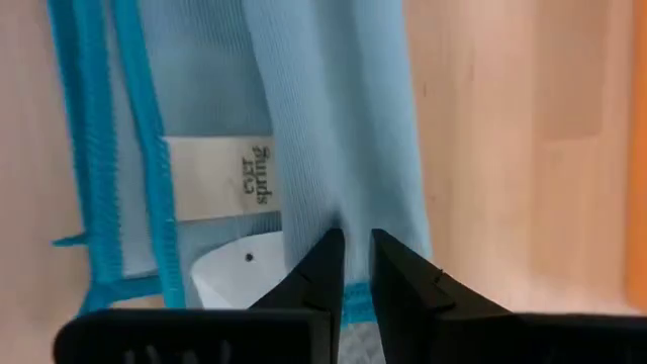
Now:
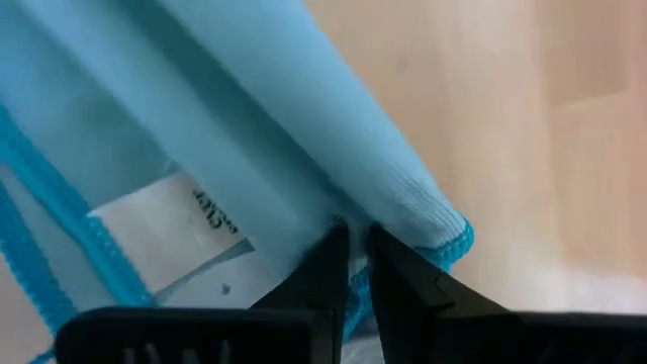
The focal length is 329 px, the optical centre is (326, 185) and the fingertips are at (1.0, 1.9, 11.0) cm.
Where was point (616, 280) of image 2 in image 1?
[568, 289]
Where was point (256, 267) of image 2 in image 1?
[276, 247]
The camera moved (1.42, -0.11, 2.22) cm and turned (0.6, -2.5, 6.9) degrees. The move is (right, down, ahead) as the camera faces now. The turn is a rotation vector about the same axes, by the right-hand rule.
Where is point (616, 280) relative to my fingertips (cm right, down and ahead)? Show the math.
Match in image 1: (568, 289)
Lens distortion: small
Corrected for the turn = (568, 289) rotated by (-0.6, 2.5, -6.9) degrees = (603, 265)
Shift in y = 265 - 280 = -15 px
Pixels from centre = 265 - 185 = 80 px
Depth = (focal length * move down - pixels from centre * move ahead) / shift = (329 * (-0.11) - 80 * 2.22) / (-15) = (-36.19 - 177.6) / (-15) = -213.79 / (-15) = 14.3 cm
Right of the camera ~ 12.8 cm
Down from the camera ~ 4.2 cm
From the fingertips = (right, down, depth) - fingertips = (12.8, 4.2, 14.3) - (1.0, 1.9, 11.0) = (11.8, 2.3, 3.3) cm
Is that point where the fingertips would close? no
